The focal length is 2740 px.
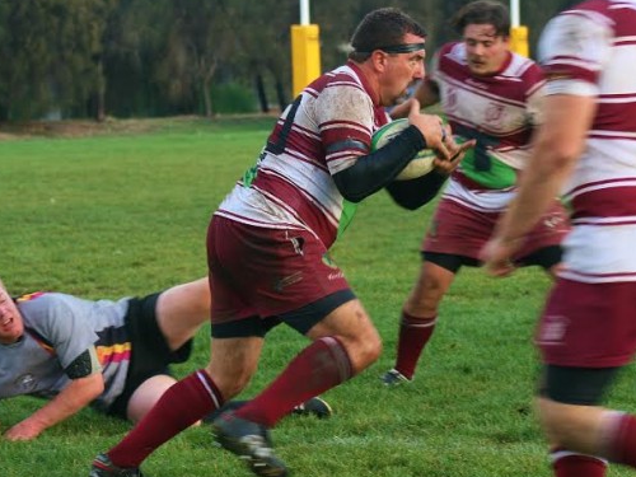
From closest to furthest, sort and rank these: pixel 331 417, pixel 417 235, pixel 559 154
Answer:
pixel 559 154 → pixel 331 417 → pixel 417 235

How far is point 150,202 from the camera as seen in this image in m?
36.8

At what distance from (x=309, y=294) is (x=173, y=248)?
17137 mm

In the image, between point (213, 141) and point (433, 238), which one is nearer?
point (433, 238)

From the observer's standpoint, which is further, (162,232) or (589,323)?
(162,232)

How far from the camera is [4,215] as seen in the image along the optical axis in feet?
110

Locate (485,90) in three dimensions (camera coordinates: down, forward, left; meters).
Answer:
(-0.75, 13.95, -0.85)

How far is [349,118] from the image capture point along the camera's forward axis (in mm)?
9384

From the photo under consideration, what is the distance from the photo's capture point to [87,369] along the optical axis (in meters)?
12.0

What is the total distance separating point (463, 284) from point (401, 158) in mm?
11879

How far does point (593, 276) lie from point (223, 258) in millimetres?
2735

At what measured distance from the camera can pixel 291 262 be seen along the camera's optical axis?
954cm

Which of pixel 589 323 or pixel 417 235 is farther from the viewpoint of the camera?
pixel 417 235

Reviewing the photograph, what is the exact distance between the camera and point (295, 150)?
9.79 m

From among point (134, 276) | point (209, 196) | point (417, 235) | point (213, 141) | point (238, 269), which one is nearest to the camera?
point (238, 269)

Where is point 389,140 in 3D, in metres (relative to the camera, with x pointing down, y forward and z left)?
(-0.34, 9.45, -0.25)

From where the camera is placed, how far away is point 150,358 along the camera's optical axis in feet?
41.9

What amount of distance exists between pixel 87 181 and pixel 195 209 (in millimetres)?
10918

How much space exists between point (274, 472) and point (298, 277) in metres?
1.02

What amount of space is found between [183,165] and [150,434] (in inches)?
1697

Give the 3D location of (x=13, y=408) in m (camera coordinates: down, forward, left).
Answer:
(0.84, 13.45, 1.50)

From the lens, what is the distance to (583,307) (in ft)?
23.7

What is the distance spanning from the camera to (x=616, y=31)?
7195 millimetres
